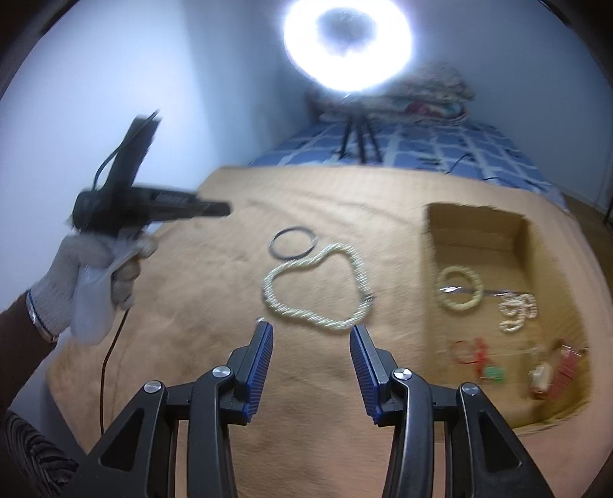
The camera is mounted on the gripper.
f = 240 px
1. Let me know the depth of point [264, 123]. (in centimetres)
Around 75.9 centimetres.
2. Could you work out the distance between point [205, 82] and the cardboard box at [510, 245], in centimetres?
Around 80.5 centimetres.
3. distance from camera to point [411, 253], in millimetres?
Around 295 millimetres.
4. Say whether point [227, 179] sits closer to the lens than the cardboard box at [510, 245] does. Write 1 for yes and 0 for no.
0
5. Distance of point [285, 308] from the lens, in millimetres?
Around 264 millimetres.
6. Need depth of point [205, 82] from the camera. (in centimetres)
Around 47.9 centimetres.
